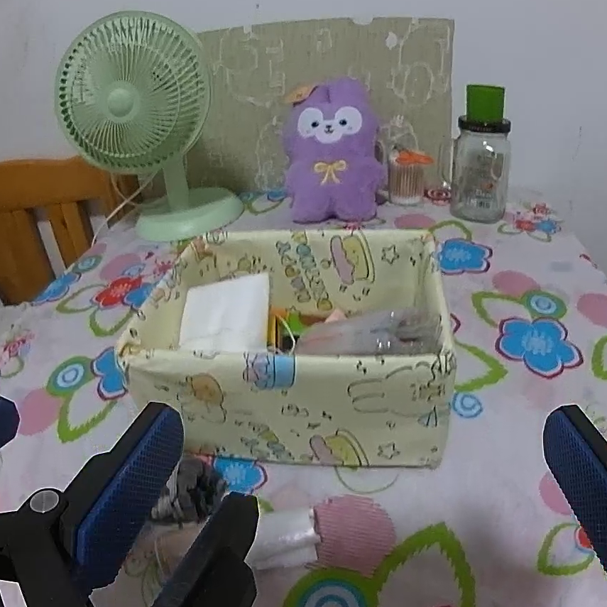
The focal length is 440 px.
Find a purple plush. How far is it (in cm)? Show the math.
Pixel: (336, 176)
Opposite edges: (286, 153), (374, 148)
Span in pixels = sqrt((374 - 286)^2 + (153 - 148)^2) = 88 px
True span ≈ 12.5 cm
Depth = focal length * true span / span in pixels = 440 * 12.5 / 88 = 62.5 cm
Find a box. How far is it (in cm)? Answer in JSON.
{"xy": [343, 410], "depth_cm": 23.4}
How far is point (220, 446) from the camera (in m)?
0.260
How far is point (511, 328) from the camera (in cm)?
38.7
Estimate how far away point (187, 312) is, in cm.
29.6
